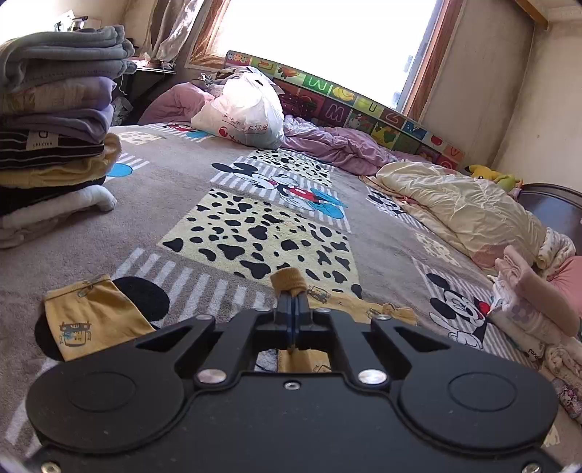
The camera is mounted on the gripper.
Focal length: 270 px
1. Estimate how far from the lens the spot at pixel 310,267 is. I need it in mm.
Estimated at 415 millimetres.
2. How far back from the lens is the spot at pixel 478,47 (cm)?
Somewhere near 120.0 centimetres.
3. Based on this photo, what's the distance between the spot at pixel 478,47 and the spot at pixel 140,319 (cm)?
They're about 222.1 centimetres apart.
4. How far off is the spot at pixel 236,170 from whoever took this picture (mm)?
I'd say 710 millimetres.
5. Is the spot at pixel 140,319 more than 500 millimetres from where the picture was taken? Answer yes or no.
no
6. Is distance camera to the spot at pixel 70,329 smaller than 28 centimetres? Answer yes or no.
yes
